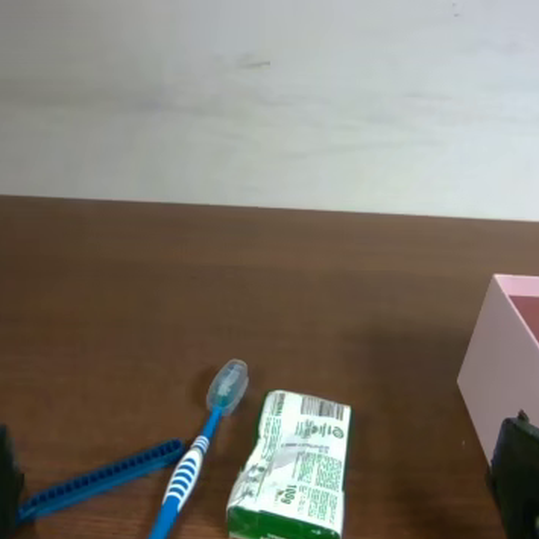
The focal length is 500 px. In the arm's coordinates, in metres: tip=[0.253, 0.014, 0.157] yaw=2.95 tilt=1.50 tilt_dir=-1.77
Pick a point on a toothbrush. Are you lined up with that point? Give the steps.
Toothbrush: at (182, 482)
Spot straight below the gripper: below the picture
Error right in the picture ≈ -0.034 m
Error up in the picture ≈ 0.108 m
Picture right, in the arm's axes = (cos(yaw), sin(yaw)) = (cos(2.95), sin(2.95)) = (-0.982, 0.190)
Picture up, in the arm's axes = (-sin(yaw), cos(yaw)) = (-0.190, -0.982)
Move = error right · picture right + error up · picture up = -0.034 · (-0.982, 0.190) + 0.108 · (-0.190, -0.982) = (0.013, -0.113) m
Target = tip + move = (0.253, 0.014) + (0.013, -0.113) = (0.266, -0.099) m
Distance to move = √(0.013² + (-0.113)²) = 0.114 m
Lined up (within 0.02 m)? 0.114 ≥ 0.02, so no
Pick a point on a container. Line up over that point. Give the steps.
Container: at (516, 365)
Spot straight below the gripper: below the picture
Error right in the picture ≈ 0.148 m
Error up in the picture ≈ 0.143 m
Picture right, in the arm's axes = (cos(yaw), sin(yaw)) = (cos(2.95), sin(2.95)) = (-0.982, 0.190)
Picture up, in the arm's axes = (-sin(yaw), cos(yaw)) = (-0.190, -0.982)
Move = error right · picture right + error up · picture up = 0.148 · (-0.982, 0.190) + 0.143 · (-0.190, -0.982) = (-0.173, -0.112) m
Target = tip + move = (0.253, 0.014) + (-0.173, -0.112) = (0.080, -0.098) m
Distance to move = √((-0.173)² + (-0.112)²) = 0.206 m
Lined up to begin with (within 0.02 m)? 0.206 ≥ 0.02, so no
